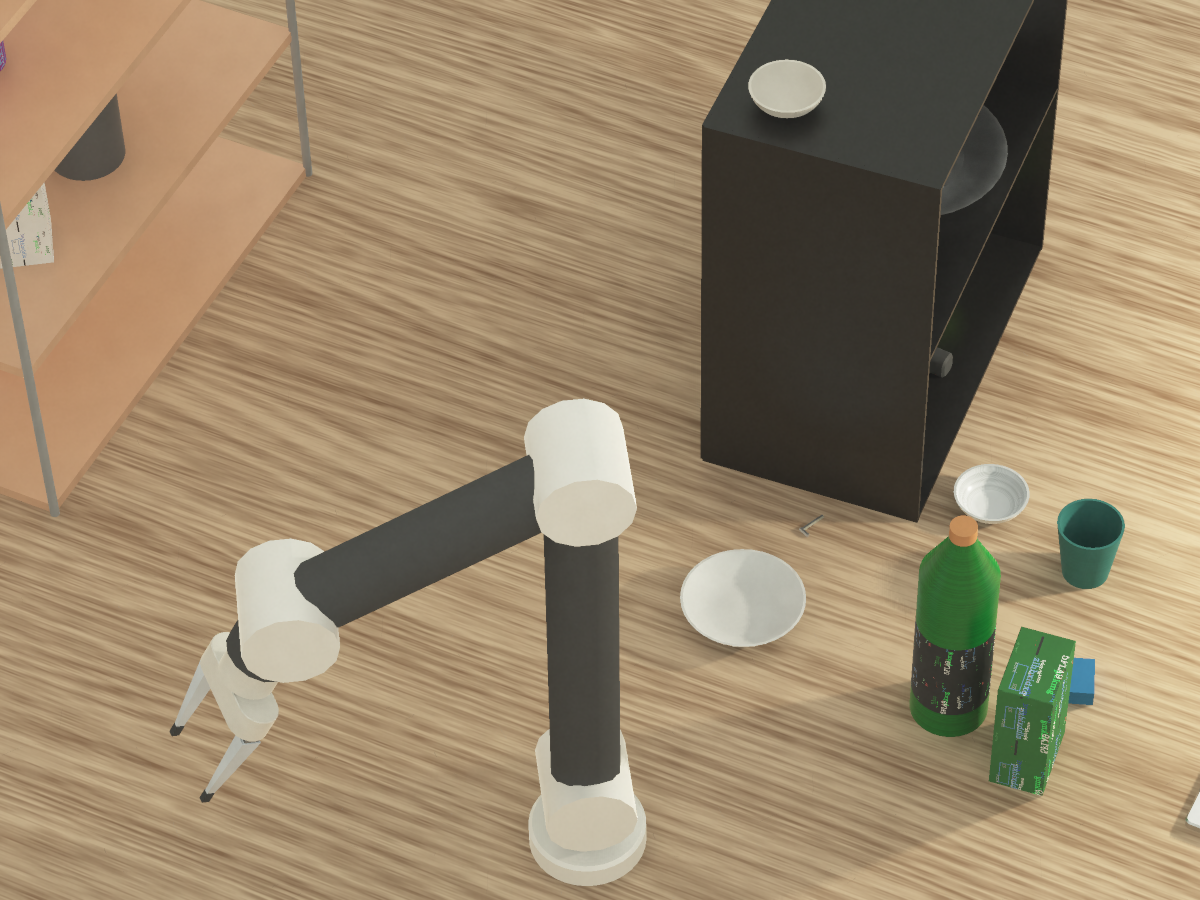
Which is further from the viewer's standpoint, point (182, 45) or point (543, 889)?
point (182, 45)

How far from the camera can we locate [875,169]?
13.218ft

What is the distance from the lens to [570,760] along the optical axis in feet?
12.982

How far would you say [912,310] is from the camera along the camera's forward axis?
4158 millimetres

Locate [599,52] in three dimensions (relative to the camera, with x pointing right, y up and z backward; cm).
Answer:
(-0.1, 52.3, -496.4)

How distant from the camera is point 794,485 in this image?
445.2cm

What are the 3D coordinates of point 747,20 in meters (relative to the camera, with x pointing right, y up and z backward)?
(0.196, 0.570, -5.001)

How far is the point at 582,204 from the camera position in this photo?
4.776 metres

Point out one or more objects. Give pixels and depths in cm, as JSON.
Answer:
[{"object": "block", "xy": [1082, 682], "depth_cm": 422.7}]

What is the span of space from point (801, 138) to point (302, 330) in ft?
2.757

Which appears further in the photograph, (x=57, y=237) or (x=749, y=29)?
(x=749, y=29)

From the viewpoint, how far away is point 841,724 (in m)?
4.220

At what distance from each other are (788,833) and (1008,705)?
28.3 cm

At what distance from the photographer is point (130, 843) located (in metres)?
4.128

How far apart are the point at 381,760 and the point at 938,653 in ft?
2.072

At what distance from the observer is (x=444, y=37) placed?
16.367 feet

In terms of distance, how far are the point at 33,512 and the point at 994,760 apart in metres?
1.176

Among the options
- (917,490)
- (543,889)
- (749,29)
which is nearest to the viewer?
(543,889)
